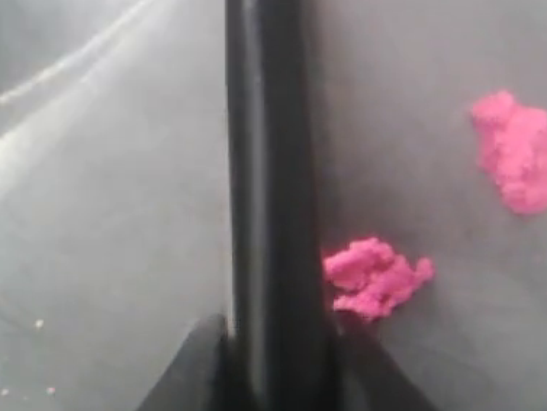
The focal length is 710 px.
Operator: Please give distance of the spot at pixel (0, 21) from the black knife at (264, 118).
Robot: Looks like 2.3 in.
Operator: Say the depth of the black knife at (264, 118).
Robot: About 4.4 in.
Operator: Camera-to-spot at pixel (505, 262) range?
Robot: That's 4.8 in.
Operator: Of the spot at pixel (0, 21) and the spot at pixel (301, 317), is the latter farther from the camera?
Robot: no
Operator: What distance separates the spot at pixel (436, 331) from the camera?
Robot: It's roughly 4.9 in from the lens.
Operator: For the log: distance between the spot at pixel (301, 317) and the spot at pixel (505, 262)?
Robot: Just about 1.6 in.
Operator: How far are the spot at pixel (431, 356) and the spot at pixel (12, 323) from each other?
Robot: Approximately 3.0 in.
